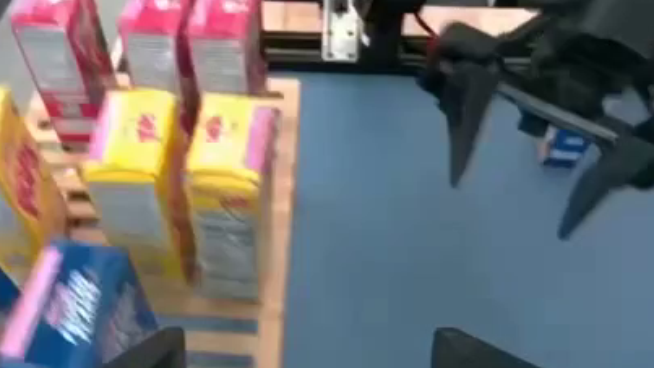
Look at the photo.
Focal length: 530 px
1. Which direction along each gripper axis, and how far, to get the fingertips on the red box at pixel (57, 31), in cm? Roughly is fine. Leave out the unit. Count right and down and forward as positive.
[-16, -8, 30]
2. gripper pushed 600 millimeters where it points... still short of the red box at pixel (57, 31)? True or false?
false
